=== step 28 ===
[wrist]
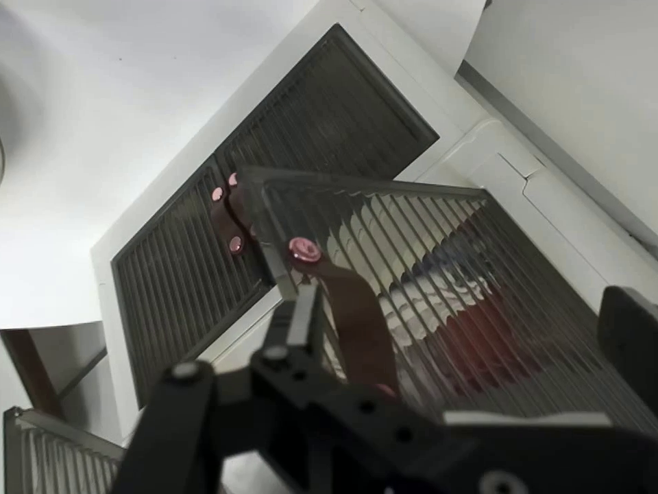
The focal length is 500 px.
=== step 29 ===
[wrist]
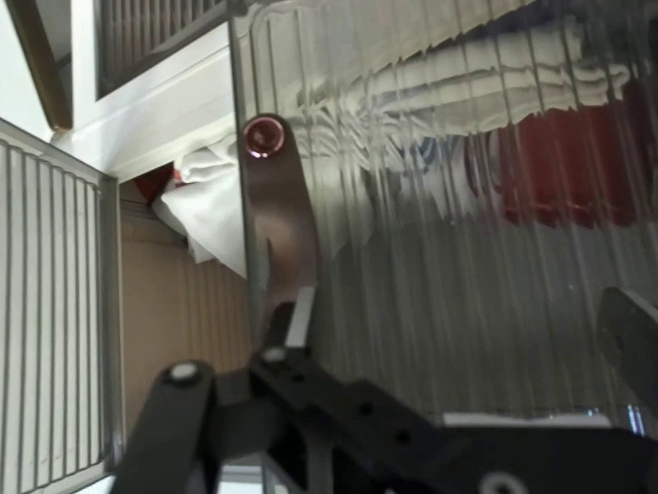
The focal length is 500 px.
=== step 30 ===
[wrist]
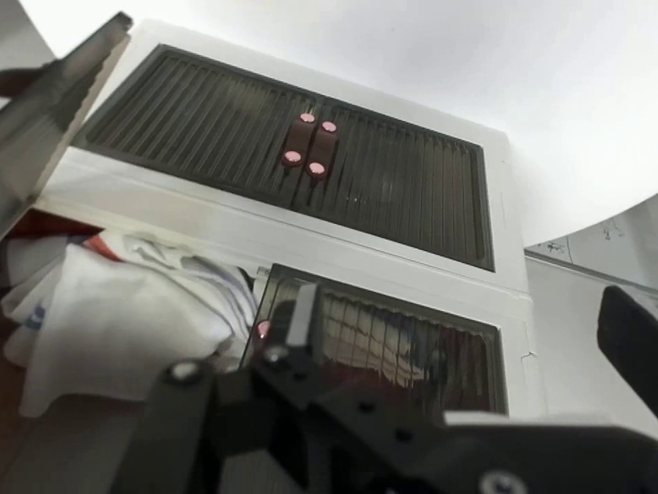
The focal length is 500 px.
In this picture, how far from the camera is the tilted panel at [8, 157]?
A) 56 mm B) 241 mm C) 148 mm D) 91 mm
B
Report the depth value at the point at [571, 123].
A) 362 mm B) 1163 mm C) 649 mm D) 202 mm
C
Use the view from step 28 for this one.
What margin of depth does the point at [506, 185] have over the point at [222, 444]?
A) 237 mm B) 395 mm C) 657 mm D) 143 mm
A
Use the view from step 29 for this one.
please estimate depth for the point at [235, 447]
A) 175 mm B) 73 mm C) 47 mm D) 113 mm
D
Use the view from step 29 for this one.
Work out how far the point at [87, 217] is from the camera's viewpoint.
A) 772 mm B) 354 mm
B
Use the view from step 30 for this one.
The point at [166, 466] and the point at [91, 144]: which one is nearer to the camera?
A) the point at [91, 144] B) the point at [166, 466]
B
